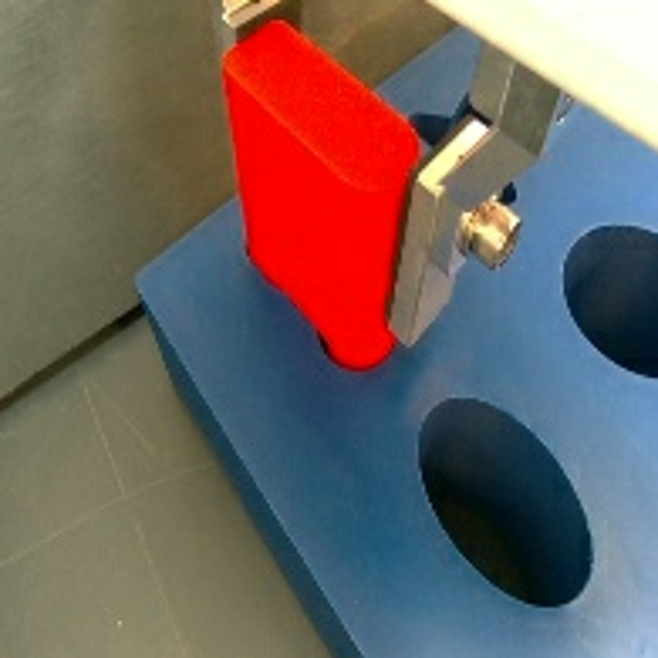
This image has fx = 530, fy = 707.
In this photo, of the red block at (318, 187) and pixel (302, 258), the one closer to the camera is the red block at (318, 187).
